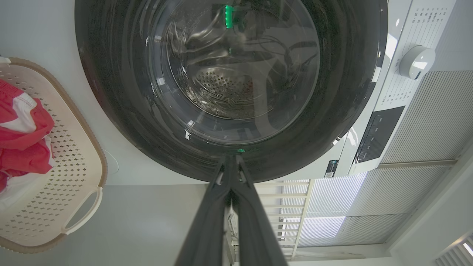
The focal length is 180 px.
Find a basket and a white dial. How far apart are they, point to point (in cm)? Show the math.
Basket: pixel (35, 220), depth ≈ 32.2 cm
White dial: pixel (418, 60), depth ≈ 31.8 cm
Gap in the image plane ≈ 77.4 cm
Depth gap = 32.2 - 31.8 = 0.4 cm
Total distance = sqrt(gap in the image plane^2 + depth gap^2) = sqrt(77.4^2 + 0.4^2) = 77.4 cm
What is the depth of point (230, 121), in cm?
44.0
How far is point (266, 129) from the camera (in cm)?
41.4
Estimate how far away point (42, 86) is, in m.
0.345
